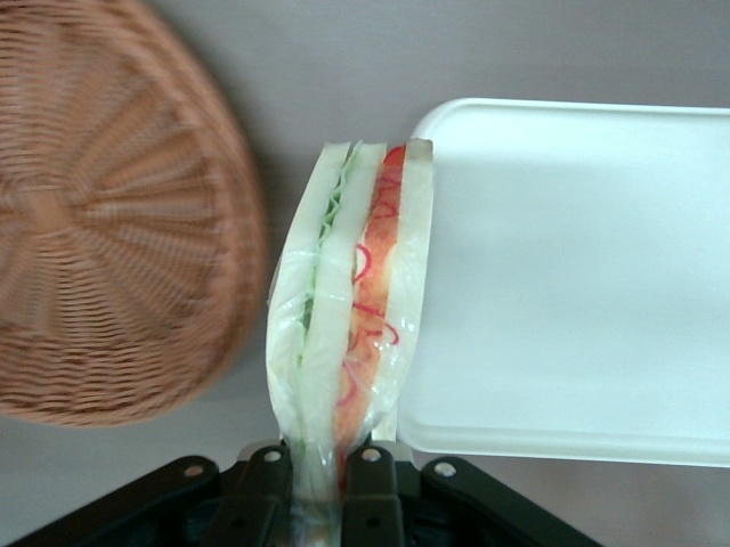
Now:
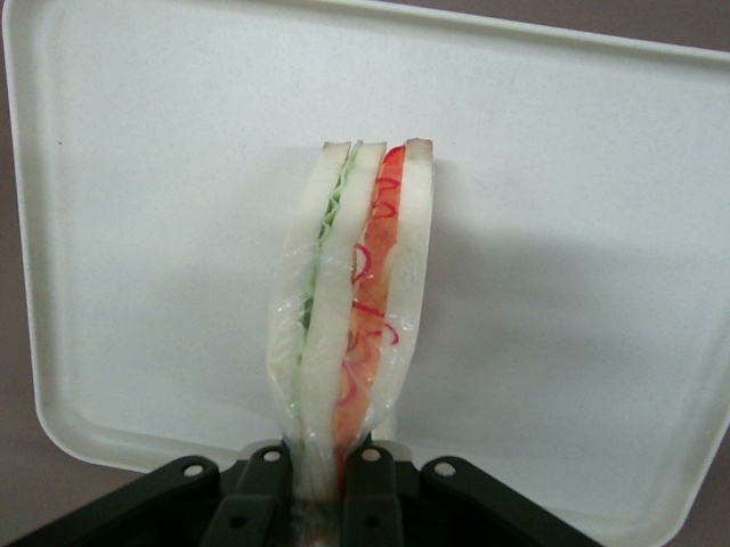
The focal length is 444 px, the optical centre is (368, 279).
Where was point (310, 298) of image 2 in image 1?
moved
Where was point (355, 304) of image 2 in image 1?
moved
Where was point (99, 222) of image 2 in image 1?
[453, 279]
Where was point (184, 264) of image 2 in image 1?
[517, 302]
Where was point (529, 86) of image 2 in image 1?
out of view
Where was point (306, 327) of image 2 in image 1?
moved
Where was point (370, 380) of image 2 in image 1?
moved
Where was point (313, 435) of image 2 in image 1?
moved
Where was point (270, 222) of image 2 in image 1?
[591, 265]
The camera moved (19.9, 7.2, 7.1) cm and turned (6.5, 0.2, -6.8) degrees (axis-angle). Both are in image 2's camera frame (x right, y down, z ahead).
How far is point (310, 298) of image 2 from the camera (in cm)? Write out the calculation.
Same point in image 1: it moved, so can't triangulate
Depth ~ 13.3 cm
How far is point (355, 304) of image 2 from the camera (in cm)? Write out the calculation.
Same point in image 1: it moved, so can't triangulate
Depth ~ 13.4 cm
